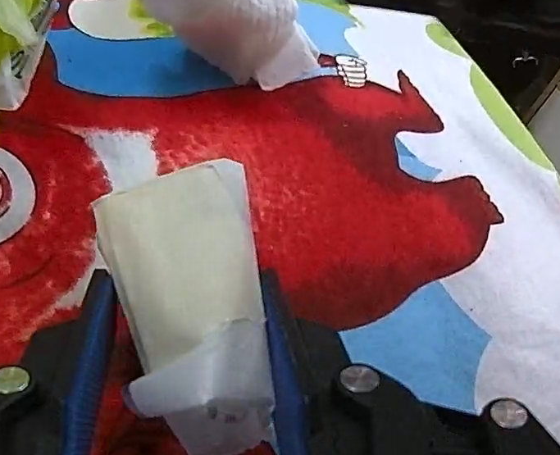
depth margin the spot at (68, 21) over the spot at (52, 289) (cm) = 6.3
sensor-to-spot at (557, 257) distance (cm) = 21.3
the spot at (344, 202) depth value (cm) = 19.0
true distance the spot at (68, 21) to the spot at (145, 439) (cm) = 17.9
distance from camera to the spot at (344, 313) (cm) = 16.4
